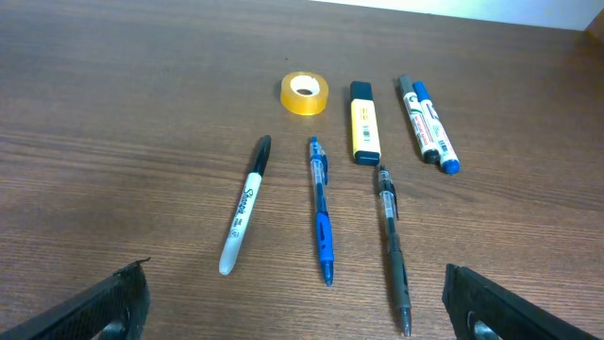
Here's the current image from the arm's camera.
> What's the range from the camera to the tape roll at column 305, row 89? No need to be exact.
35 centimeters
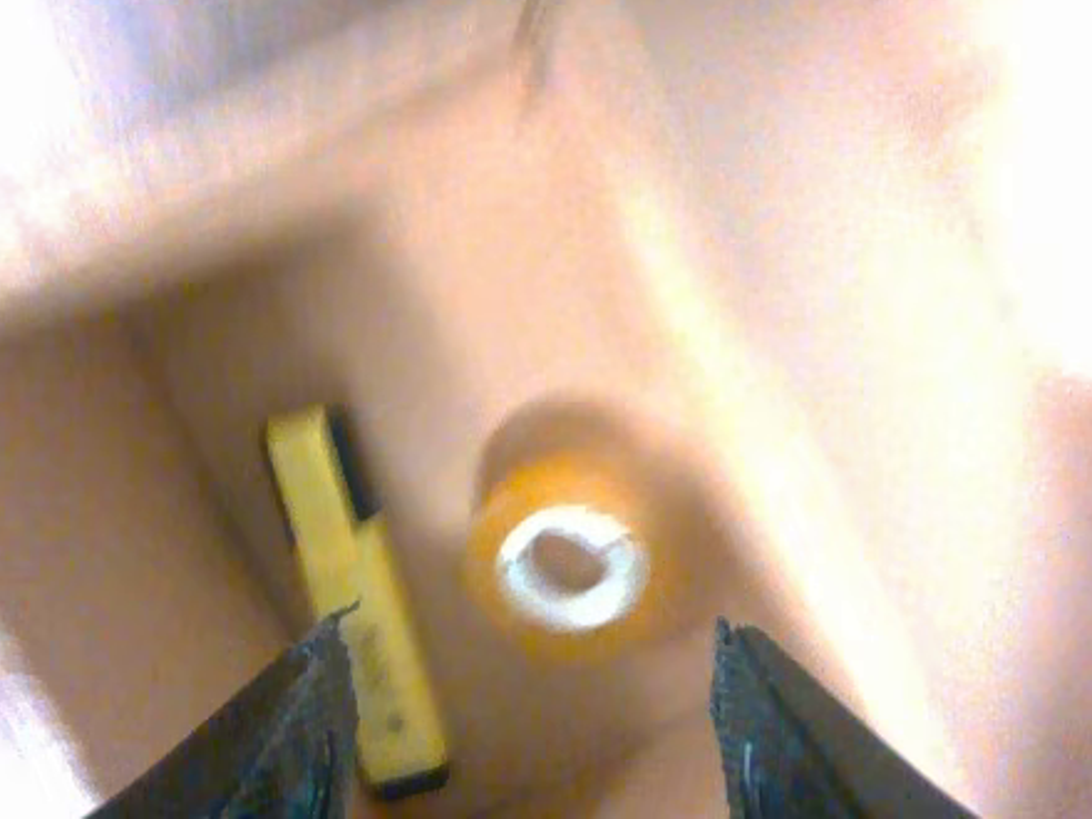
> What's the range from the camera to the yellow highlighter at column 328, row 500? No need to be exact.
24 centimeters
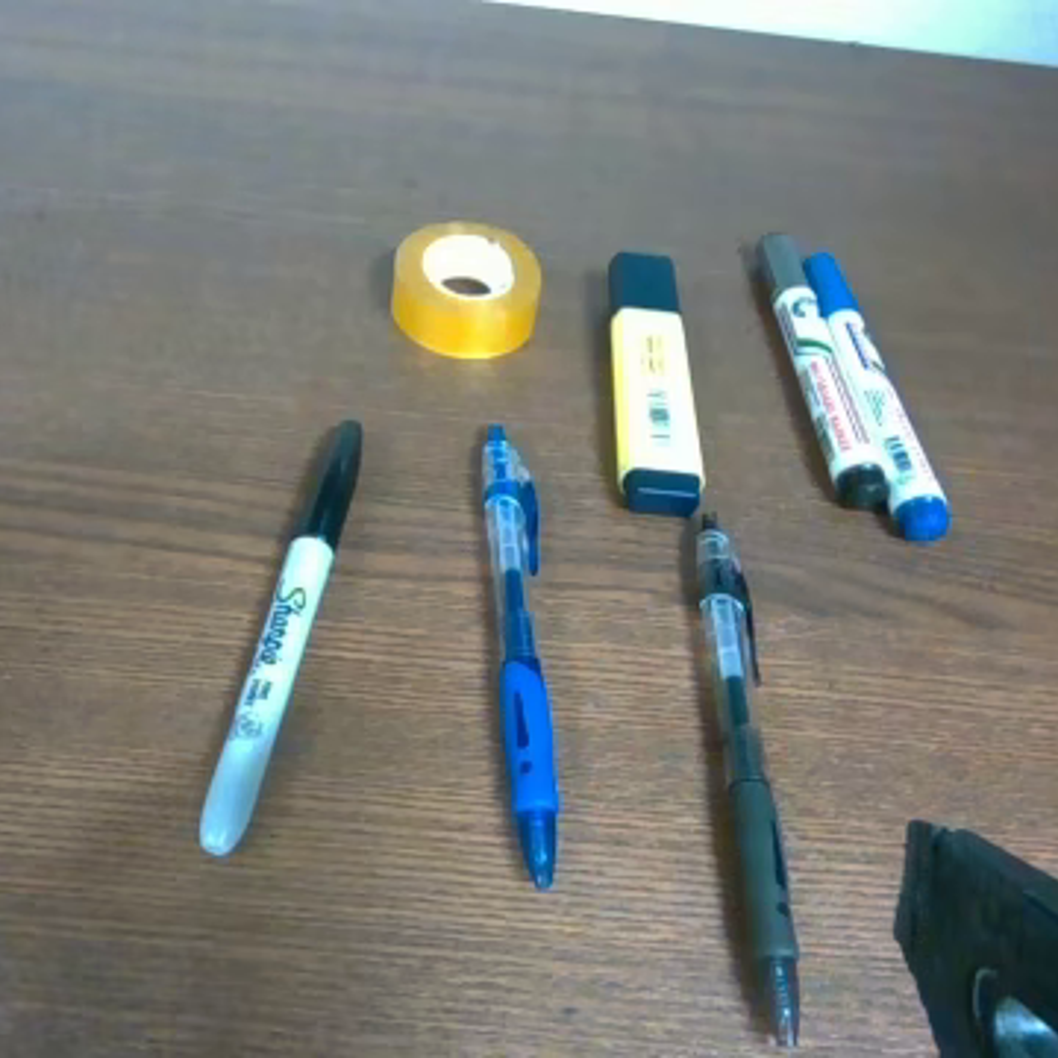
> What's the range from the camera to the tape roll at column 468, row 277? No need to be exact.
35 centimeters
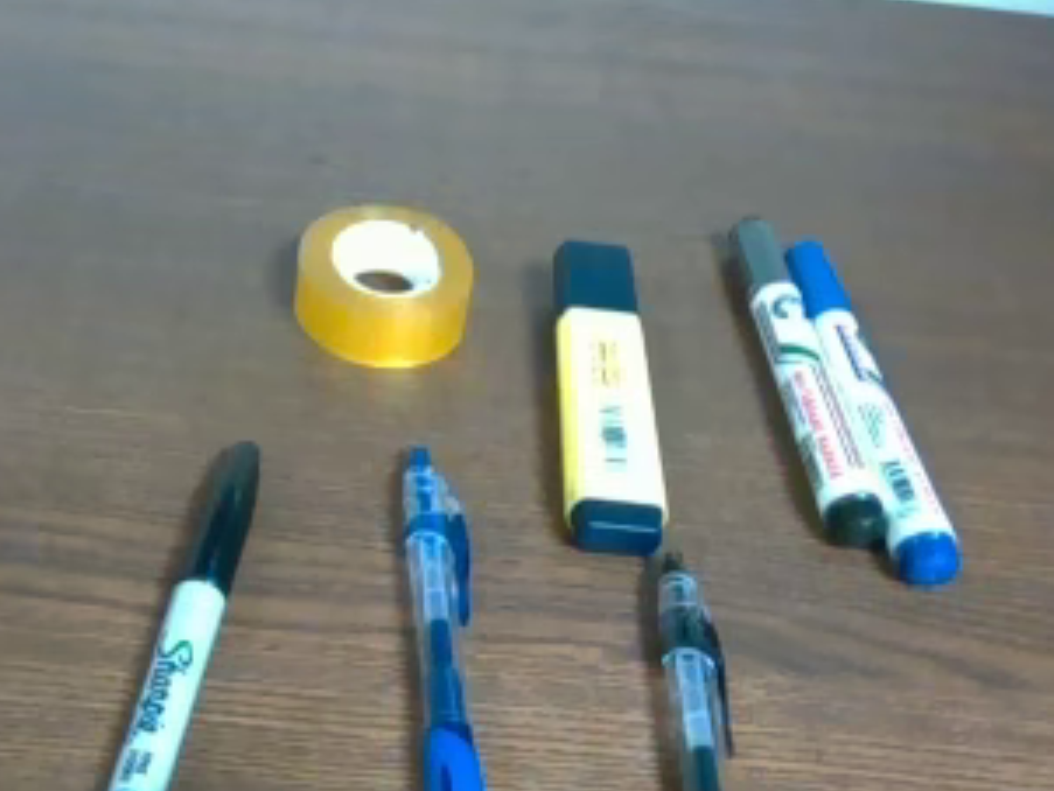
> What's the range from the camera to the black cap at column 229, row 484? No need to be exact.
29 centimeters
